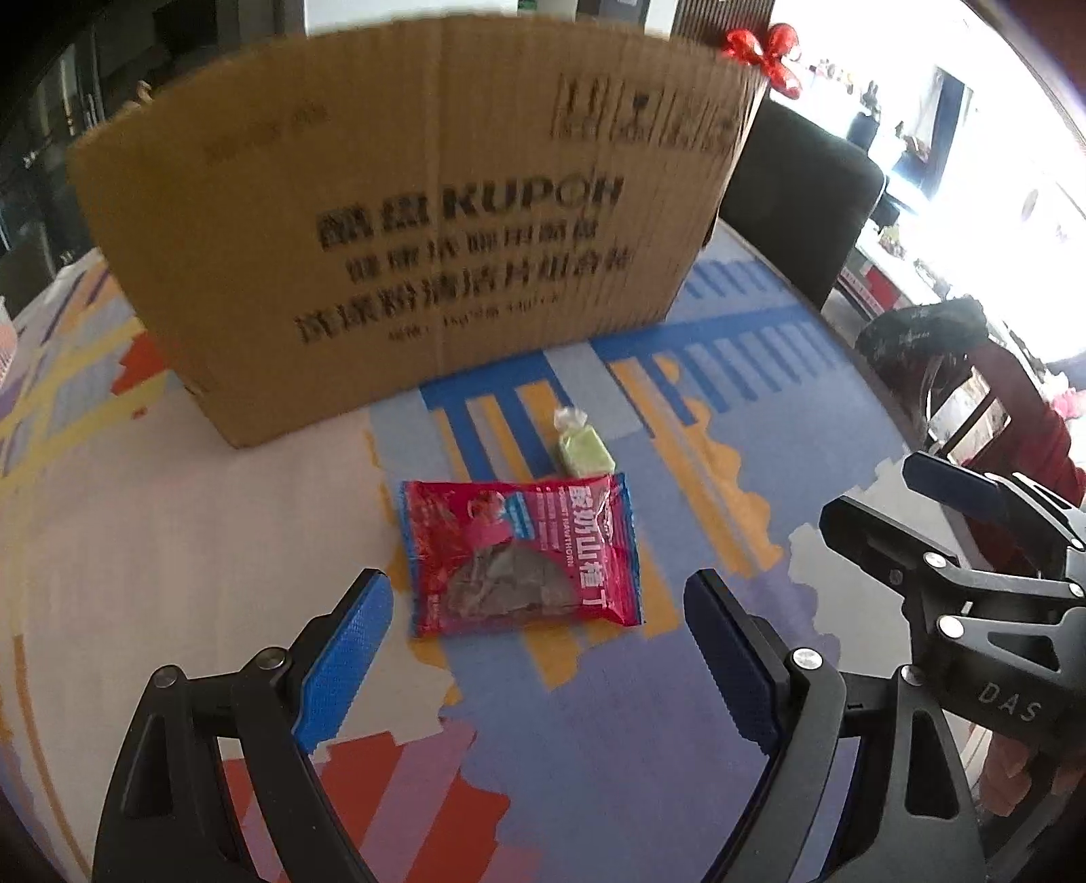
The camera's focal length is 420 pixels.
<question>Is the red snack packet too wide for fingers limited to a 100 millimeters opening? Write 1 for yes and 0 for no.</question>
<answer>0</answer>
<question>Camera directions only: what left/right, up/down and forward/back move takes the red snack packet at column 495, row 553 to the brown cardboard box at column 333, row 222? [mm] A rough figure will do. Count left and up and forward as positive.</question>
<answer>[+44, +98, -42]</answer>
